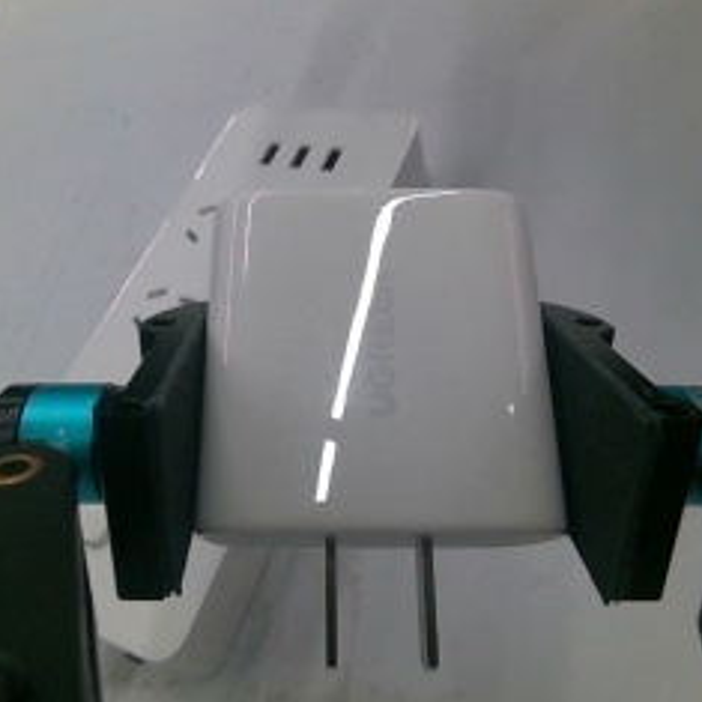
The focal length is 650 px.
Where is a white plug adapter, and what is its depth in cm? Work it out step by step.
Pixel: (377, 434)
Endpoints: (207, 368), (545, 368)
Size in pixels = 545 - 207 = 338 px
Real size: about 5.1 cm
Depth = focal length * real size / size in pixels = 650 * 5.1 / 338 = 9.8 cm
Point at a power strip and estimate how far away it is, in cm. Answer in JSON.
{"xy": [303, 147], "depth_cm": 26.6}
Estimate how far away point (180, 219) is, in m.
0.26
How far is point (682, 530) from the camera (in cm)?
18.0
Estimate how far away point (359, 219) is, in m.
0.11
